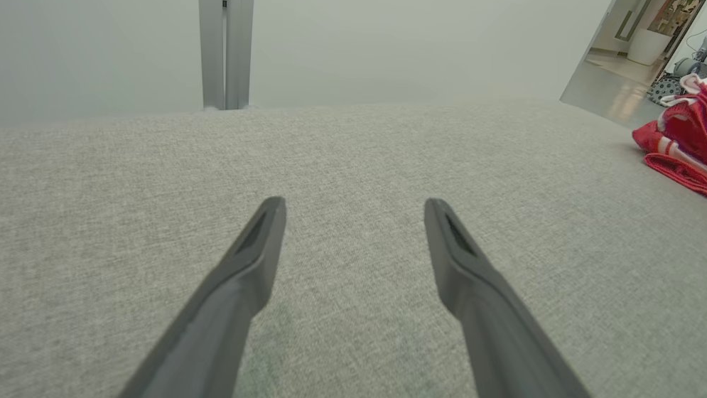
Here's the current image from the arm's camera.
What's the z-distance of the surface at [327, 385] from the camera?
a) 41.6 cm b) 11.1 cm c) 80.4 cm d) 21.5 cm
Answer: b)
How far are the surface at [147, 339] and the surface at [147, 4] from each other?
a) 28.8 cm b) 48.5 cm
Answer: b)
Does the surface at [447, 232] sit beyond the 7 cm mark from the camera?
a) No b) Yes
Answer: b)
